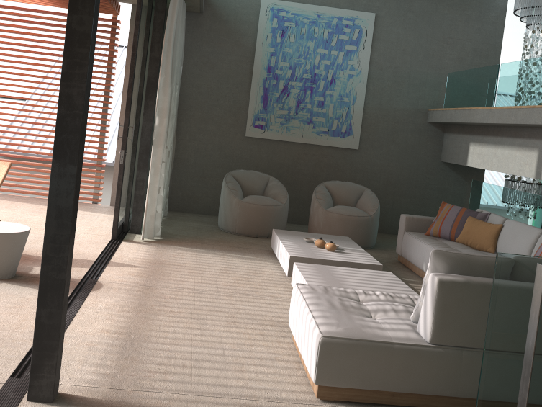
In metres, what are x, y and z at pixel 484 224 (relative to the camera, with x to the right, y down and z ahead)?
(2.29, 0.22, 6.93)

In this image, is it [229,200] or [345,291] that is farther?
[229,200]

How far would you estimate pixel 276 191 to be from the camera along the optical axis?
28.1 feet

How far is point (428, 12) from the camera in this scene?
31.1 ft

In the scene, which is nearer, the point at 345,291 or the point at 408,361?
the point at 408,361

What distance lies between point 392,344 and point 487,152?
5.40m

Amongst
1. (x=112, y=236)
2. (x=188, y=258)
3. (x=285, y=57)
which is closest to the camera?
(x=188, y=258)

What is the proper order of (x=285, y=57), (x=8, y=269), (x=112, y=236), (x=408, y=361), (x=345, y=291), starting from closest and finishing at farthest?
(x=408, y=361) < (x=345, y=291) < (x=8, y=269) < (x=112, y=236) < (x=285, y=57)

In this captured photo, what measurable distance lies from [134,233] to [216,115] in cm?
265

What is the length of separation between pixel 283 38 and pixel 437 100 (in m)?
2.55

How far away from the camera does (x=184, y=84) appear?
363 inches

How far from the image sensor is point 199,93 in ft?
30.4

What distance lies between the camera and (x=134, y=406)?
3194 millimetres

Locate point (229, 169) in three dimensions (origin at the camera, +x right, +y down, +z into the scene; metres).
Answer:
(-0.62, -0.51, 9.47)

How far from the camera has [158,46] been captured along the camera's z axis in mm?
7153

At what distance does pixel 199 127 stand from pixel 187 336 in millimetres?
5475

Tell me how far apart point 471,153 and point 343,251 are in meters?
3.14

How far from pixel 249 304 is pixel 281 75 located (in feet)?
16.3

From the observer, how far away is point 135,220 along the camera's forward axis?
7.40 m

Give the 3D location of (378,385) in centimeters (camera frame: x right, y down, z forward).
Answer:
(58, 97, 351)

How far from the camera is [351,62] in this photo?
9418 mm

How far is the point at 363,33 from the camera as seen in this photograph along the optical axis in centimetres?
938

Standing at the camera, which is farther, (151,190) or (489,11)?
(489,11)
